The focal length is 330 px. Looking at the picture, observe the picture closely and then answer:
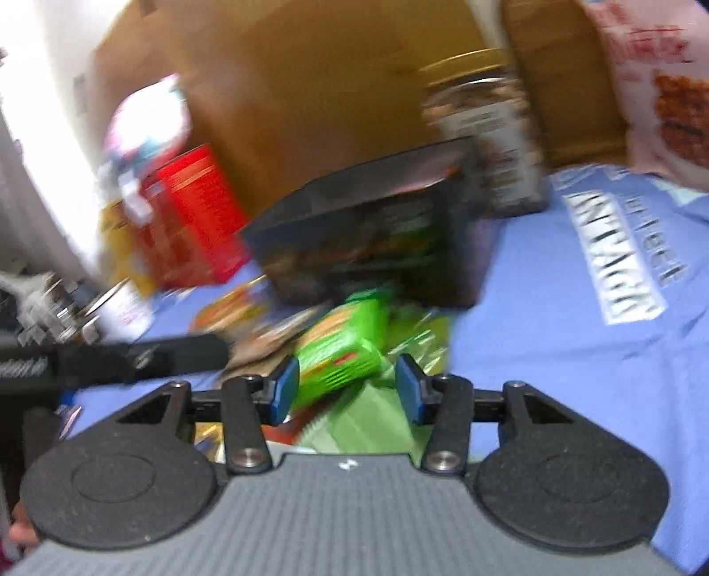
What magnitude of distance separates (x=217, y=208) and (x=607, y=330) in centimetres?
48.1

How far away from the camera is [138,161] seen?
36.7cm

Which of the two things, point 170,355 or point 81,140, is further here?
point 81,140

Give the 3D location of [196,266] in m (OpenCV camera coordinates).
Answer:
(-0.218, -0.025, 0.456)

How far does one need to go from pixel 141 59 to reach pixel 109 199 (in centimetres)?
42.9

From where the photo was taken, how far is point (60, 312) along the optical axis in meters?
0.66

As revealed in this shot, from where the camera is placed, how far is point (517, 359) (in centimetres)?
14.8

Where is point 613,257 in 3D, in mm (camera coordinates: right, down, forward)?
(173, -17, 160)

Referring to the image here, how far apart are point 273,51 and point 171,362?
0.39 m

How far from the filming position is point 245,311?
0.888 feet

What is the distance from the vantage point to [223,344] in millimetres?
133

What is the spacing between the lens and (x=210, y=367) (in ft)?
0.42

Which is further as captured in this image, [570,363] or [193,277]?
[193,277]

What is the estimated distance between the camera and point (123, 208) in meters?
0.46

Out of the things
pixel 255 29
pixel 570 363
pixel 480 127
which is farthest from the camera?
pixel 255 29

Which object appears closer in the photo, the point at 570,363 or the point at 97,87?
the point at 570,363

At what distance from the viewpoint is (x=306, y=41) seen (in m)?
0.31

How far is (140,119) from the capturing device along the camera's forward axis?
1.142 feet

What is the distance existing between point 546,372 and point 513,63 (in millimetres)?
303

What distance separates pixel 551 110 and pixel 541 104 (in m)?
0.01

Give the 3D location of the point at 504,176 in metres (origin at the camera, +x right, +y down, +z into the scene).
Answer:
(0.138, -0.092, 0.251)

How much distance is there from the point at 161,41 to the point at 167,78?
0.08 metres

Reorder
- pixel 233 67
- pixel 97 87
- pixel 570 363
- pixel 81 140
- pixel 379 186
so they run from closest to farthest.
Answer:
pixel 570 363, pixel 379 186, pixel 233 67, pixel 97 87, pixel 81 140
